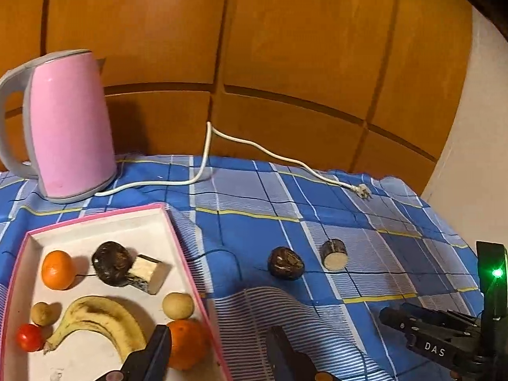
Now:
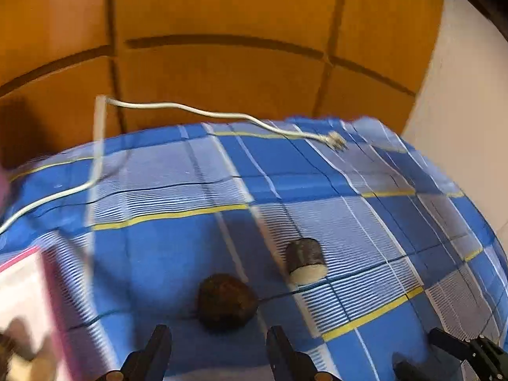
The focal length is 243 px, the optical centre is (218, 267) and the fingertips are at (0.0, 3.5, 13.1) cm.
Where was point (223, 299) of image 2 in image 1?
[286, 259]
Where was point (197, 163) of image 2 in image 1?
[265, 188]
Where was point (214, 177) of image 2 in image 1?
[276, 199]
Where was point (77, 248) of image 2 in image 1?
[184, 216]
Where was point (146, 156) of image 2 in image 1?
[229, 175]
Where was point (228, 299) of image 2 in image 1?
[289, 259]
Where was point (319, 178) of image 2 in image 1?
[348, 214]
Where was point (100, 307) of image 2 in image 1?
[209, 247]
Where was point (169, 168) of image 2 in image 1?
[246, 186]
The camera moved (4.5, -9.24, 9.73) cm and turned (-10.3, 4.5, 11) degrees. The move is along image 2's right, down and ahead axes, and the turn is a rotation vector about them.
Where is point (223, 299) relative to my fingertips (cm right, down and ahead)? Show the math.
Match in image 1: (286, 259)
Lens distortion: small
With the camera's turn undone = (286, 259) rotated by (10.3, -4.5, -11) degrees = (260, 204)
Parallax in y = 204 − 299 = -95 px
Pixels from centre = 204 − 267 = -63 px
Depth = (focal length × move down − pixels from centre × move ahead) ÷ parallax = (243 × (-9.24) − (-63) × 9.73) ÷ (-95) = (-2245.32 − (-612.99)) ÷ (-95) = -1632.33 ÷ (-95) = 17.2 cm
Right of the camera = (x − centre x) × depth ÷ focal length = (223 − 218) × 17.2 ÷ 243 = 0.4 cm
Down from the camera = (y − centre y) × depth ÷ focal length = (299 − 267) × 17.2 ÷ 243 = 2.3 cm
From the fingertips = (right, down, depth) − fingertips = (0.4, 2.3, 17.2) − (0.0, 3.5, 13.1) = (0.4, -1.2, 4.1) cm
Would closing now pinch that exact spot? no
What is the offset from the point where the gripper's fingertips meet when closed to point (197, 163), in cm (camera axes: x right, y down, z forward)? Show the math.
Match in image 1: (265, 188)
Lens distortion: small
With the camera's turn undone = (265, 188) rotated by (10.3, -4.5, -11) degrees = (227, 131)
Parallax in y = 131 − 163 = -32 px
Pixels from centre = 131 − 267 = -136 px
Depth = (focal length × move down − pixels from centre × move ahead) ÷ parallax = (243 × (-9.24) − (-136) × 9.73) ÷ (-32) = (-2245.32 − (-1323.28)) ÷ (-32) = -922.04 ÷ (-32) = 28.8 cm
Right of the camera ≈ -2.7 cm
Down from the camera ≈ -13.3 cm
From the fingertips = (right, down, depth) − fingertips = (-2.7, -13.3, 28.8) − (0.0, 3.5, 13.1) = (-2.7, -16.8, 15.7) cm
Would closing now pinch that exact spot? no
